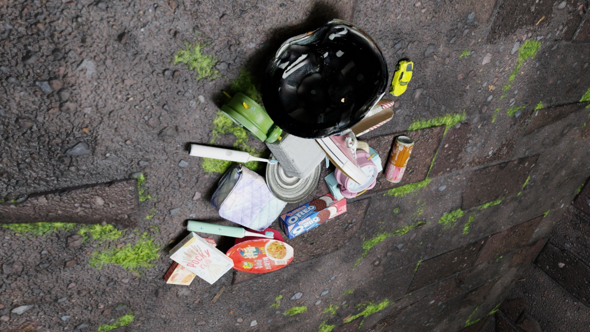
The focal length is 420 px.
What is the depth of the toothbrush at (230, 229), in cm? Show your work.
Opposite edges: (187, 224), (273, 237)
Real size parallel to the image plane ≈ 22.5 cm
Size in the image = √((273 − 187)² + (237 − 224)²) = 87 px
Depth = focal length × real size / size in the image = 420 × 22.5 / 87 = 108.6 cm
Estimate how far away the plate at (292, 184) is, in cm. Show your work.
Opposite edges: (265, 178), (319, 178)
Real size parallel to the image plane ≈ 14.2 cm
Size in the image = 319 − 265 = 54 px
Depth = focal length × real size / size in the image = 420 × 14.2 / 54 = 110.4 cm
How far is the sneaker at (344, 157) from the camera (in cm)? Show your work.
Opposite edges: (344, 131), (360, 185)
Real size parallel to the image plane ≈ 14.1 cm
Size in the image = √((360 − 344)² + (185 − 131)²) = 56 px
Depth = focal length × real size / size in the image = 420 × 14.1 / 56 = 105.8 cm
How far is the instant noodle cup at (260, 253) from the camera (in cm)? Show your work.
Opposite edges: (226, 254), (293, 249)
Real size parallel to the image plane ≈ 19.2 cm
Size in the image = √((293 − 226)² + (254 − 249)²) = 67 px
Depth = focal length × real size / size in the image = 420 × 19.2 / 67 = 120.4 cm
